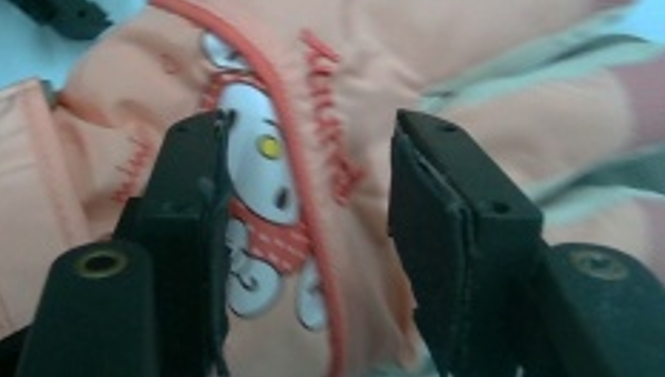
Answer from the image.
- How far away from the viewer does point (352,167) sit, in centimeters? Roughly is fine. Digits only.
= 12
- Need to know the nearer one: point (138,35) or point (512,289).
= point (512,289)
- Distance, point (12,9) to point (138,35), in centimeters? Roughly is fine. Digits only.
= 15
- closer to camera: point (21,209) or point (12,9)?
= point (21,209)
